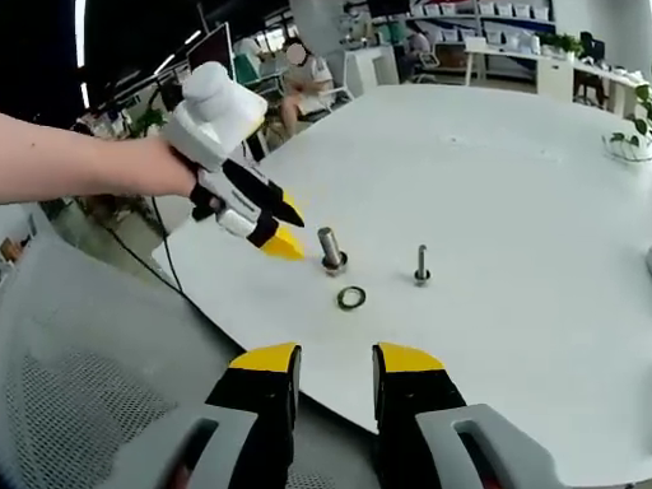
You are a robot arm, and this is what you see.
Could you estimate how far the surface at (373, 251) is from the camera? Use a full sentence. In this image, the depth of the surface at (373, 251) is roughly 37.3 centimetres.
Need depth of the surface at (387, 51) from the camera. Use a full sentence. Measured from the camera, the surface at (387, 51) is 328.9 centimetres away.
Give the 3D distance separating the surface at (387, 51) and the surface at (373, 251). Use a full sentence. Between the surface at (387, 51) and the surface at (373, 251), the distance is 425.0 centimetres.
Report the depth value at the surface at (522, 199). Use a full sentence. By my estimate, the surface at (522, 199) is 35.8 centimetres from the camera.
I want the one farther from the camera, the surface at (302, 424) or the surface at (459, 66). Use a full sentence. From the camera's viewpoint, the farther of the surface at (302, 424) and the surface at (459, 66) is the surface at (459, 66).
